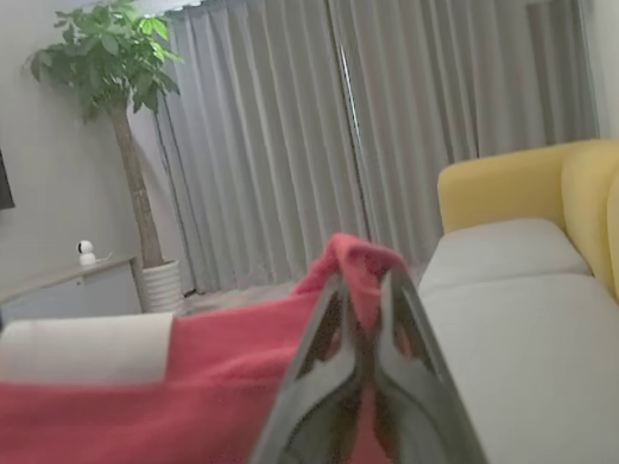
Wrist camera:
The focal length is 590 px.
grey sofa seat pixel:
<588, 407>
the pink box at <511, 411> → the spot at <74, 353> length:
not in frame
